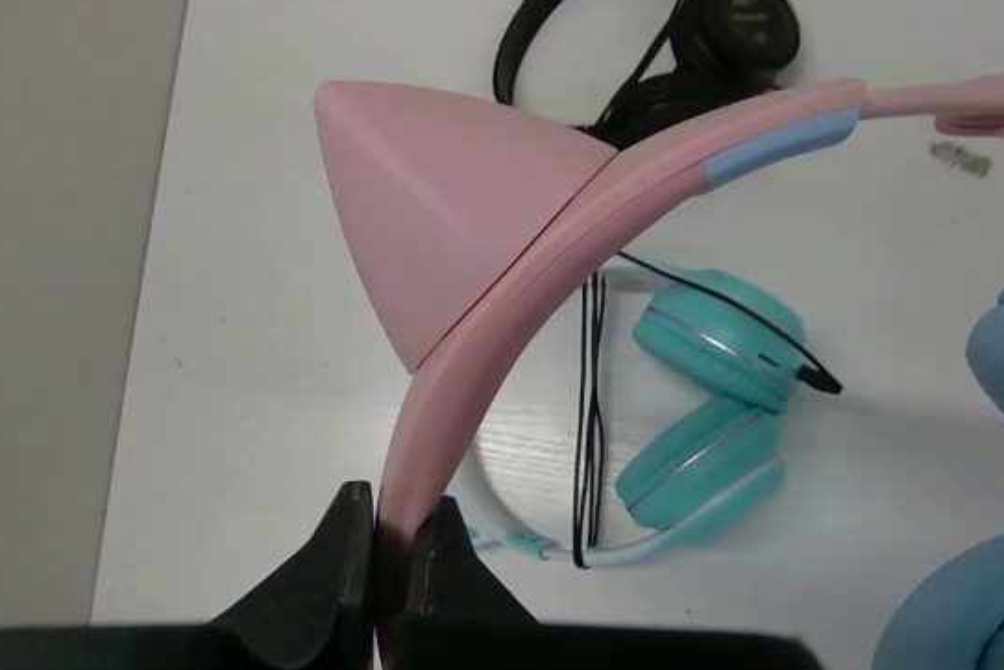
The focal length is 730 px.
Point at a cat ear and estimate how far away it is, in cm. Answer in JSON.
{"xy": [446, 180], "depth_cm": 11.2}
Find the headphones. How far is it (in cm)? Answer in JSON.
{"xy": [731, 28], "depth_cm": 39.1}
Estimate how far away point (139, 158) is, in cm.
56.9
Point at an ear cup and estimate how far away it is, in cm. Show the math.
Pixel: (725, 435)
Edge pixels: (625, 506), (767, 413)
Apparent span = √((767 − 625)² + (506 − 413)²) = 170 px
Physical span ≈ 8.3 cm
Depth = focal length × physical span / apparent span = 730 × 8.3 / 170 = 35.6 cm
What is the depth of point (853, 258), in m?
0.402
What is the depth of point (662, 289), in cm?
38.1
